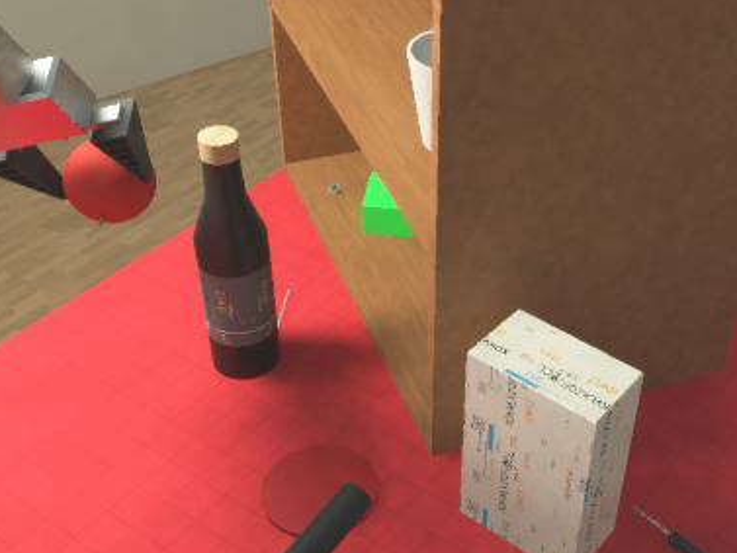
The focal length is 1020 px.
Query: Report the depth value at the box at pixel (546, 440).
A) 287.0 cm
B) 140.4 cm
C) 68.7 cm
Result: C
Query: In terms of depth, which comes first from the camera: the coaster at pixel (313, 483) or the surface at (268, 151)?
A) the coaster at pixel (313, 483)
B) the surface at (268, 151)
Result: A
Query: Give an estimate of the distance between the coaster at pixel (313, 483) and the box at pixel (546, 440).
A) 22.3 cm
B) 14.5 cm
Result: A
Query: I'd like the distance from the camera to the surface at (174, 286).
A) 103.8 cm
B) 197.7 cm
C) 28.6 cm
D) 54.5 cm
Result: A
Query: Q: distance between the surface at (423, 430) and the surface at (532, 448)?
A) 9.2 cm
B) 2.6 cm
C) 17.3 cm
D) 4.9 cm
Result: C
